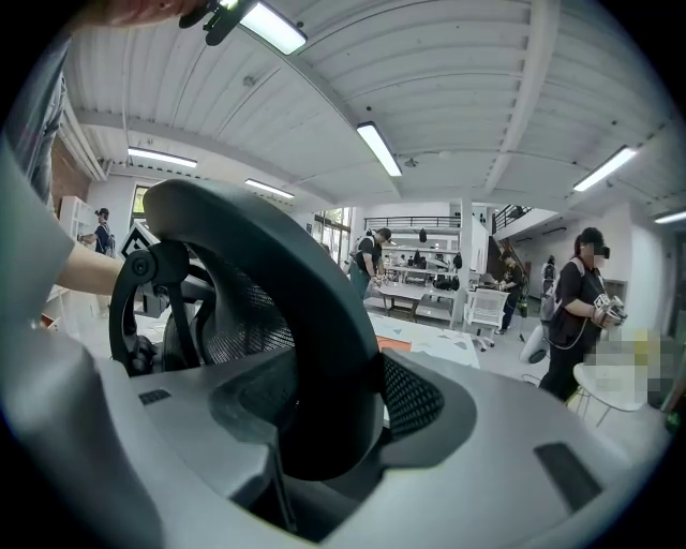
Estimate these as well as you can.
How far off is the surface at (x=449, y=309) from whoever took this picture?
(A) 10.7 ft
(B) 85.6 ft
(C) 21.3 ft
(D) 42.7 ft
A
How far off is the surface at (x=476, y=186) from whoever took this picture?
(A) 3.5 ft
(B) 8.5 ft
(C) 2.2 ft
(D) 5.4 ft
B
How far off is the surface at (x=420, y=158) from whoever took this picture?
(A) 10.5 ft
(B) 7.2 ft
B
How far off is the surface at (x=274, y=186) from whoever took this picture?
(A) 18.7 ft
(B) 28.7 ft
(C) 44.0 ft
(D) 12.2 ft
D
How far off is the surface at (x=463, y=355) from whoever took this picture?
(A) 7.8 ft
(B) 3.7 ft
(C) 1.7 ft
C
